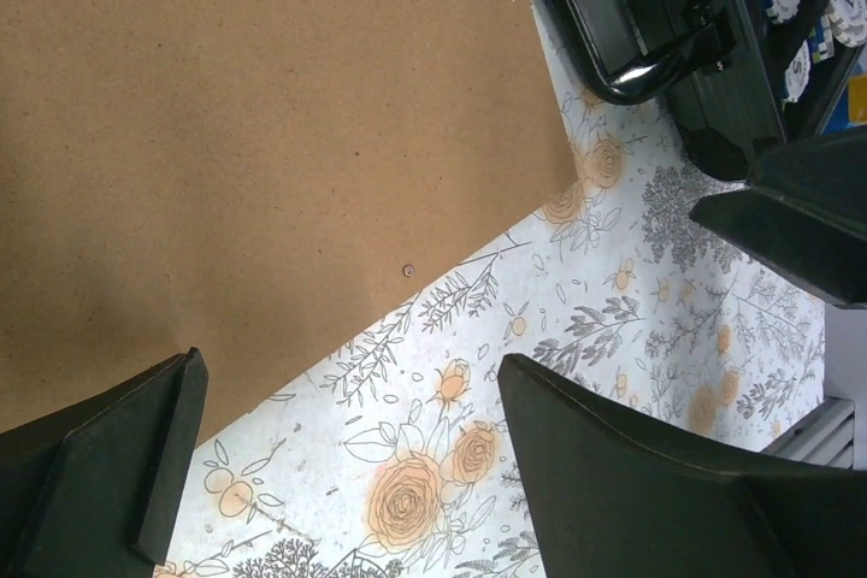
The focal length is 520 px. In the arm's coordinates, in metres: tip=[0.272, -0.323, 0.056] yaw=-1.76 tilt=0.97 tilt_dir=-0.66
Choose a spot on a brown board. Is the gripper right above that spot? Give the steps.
Brown board: at (159, 175)
Spot straight below the gripper: (285, 341)
Offset right in the image: about -0.042 m
Offset up in the image: about 0.055 m
Image right, in the arm's axes = (cos(yaw), sin(yaw)) = (cos(-1.76), sin(-1.76)) = (-0.188, -0.982)
Image up, in the arm's axes = (-sin(yaw), cos(yaw)) = (0.982, -0.188)
Move = offset right * image right + offset up * image up = -0.042 * (-0.188, -0.982) + 0.055 * (0.982, -0.188) = (0.062, 0.031) m
Goal = tip + move = (0.272, -0.323) + (0.062, 0.031) = (0.334, -0.292) m
Length of the move = sqrt(0.062^2 + 0.031^2) = 0.069 m
Lined up (within 0.02 m)? 0.069 >= 0.02, so no
